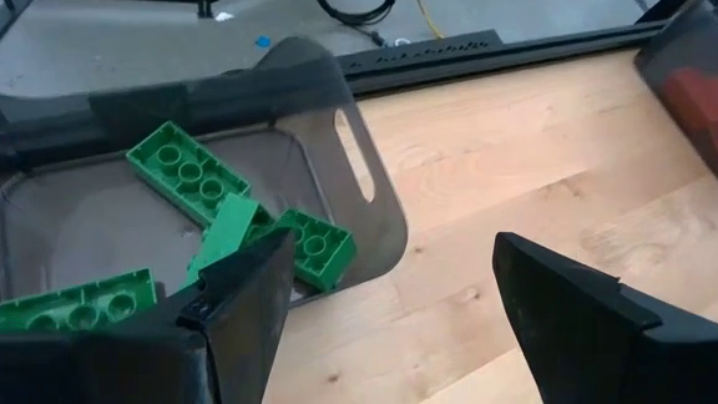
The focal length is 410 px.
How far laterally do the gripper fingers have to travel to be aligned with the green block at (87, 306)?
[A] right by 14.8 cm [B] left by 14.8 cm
B
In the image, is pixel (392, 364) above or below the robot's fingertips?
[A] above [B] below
B
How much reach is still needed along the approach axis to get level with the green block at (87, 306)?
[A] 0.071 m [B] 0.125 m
A
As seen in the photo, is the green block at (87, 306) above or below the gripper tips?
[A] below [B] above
A
